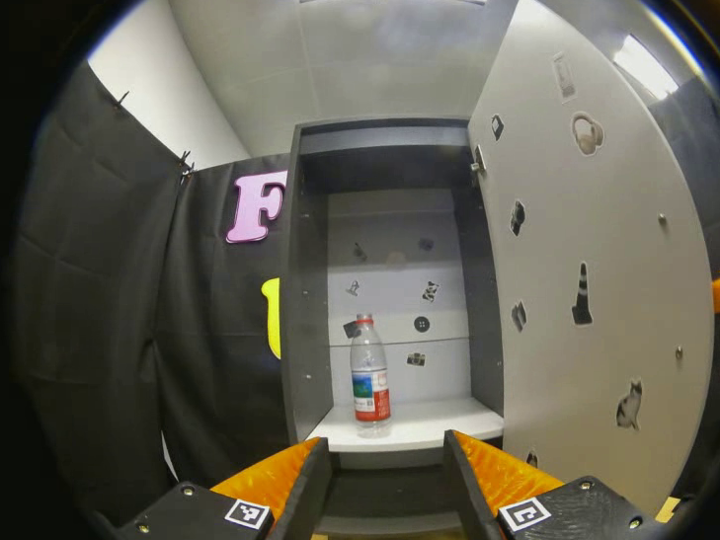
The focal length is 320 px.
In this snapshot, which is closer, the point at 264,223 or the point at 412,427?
the point at 412,427

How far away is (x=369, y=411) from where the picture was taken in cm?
50.4

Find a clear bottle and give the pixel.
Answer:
(369,374)

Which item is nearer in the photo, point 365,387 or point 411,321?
point 365,387

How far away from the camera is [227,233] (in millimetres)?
1101

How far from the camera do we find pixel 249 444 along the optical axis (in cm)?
89.0

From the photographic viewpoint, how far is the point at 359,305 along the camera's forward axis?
30.76 inches

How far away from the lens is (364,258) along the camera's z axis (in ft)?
2.645

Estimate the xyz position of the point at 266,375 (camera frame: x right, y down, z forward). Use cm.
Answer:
(-31.5, 39.0, 95.5)

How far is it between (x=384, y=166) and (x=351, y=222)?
213 mm

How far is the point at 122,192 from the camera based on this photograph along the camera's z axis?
3.159ft

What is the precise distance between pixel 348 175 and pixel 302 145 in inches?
5.44

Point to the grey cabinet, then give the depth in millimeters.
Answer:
(305, 320), 601 millimeters

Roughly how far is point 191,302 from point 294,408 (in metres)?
0.768

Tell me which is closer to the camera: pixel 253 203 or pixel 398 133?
pixel 398 133

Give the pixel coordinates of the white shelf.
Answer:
[428,430]

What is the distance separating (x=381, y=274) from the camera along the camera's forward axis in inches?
31.31

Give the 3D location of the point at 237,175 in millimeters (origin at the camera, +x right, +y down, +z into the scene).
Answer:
(-519, -454, 1203)

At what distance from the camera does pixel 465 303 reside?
2.508 feet

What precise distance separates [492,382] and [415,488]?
1.191 feet
